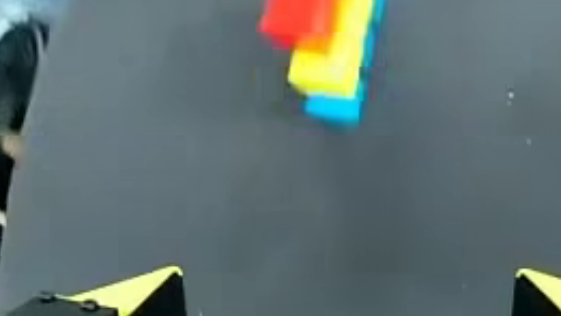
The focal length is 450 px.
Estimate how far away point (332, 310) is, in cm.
29.3
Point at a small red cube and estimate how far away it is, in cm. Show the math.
Pixel: (304, 5)
Endpoints: (266, 7), (334, 19)
Size in the image = sqrt((334 - 266)^2 + (19 - 7)^2) = 69 px
Actual size: about 3.5 cm
Depth = focal length * actual size / size in the image = 450 * 3.5 / 69 = 22.8 cm
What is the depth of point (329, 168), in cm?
31.7
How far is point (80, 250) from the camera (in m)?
0.349
